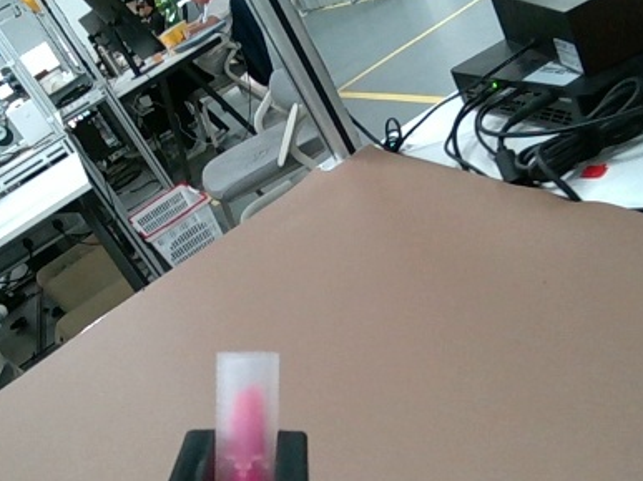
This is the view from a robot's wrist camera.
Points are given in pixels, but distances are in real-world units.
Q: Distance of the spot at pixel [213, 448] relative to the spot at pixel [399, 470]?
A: roughly 0.275 metres
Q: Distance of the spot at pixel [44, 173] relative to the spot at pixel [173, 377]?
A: roughly 1.953 metres
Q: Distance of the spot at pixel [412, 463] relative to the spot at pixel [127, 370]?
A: roughly 0.384 metres
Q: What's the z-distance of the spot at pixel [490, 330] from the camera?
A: It's 0.469 metres away.
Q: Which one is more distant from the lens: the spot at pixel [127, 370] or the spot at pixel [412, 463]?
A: I think the spot at pixel [127, 370].
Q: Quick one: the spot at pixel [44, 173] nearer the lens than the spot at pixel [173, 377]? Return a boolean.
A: false
